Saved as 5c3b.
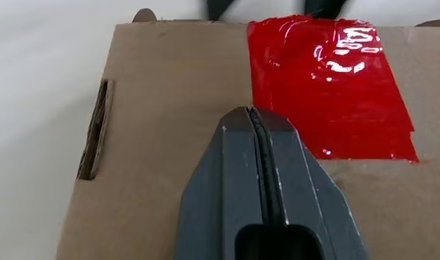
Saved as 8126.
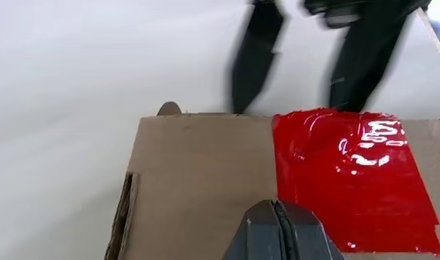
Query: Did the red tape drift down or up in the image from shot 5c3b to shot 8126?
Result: down
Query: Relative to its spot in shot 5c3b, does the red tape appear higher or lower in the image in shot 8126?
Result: lower
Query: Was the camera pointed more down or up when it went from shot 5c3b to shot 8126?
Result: up
